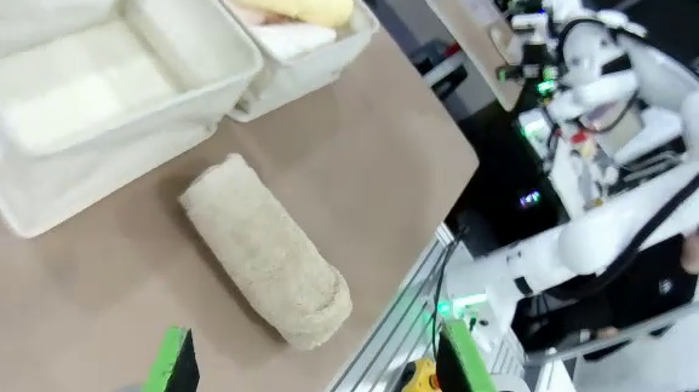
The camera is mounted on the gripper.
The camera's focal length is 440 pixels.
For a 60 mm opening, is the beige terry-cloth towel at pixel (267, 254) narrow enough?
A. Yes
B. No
B.
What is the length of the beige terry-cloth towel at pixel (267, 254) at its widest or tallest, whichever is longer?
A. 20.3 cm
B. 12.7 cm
A.
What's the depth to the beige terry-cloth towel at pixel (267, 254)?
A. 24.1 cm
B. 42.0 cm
B.
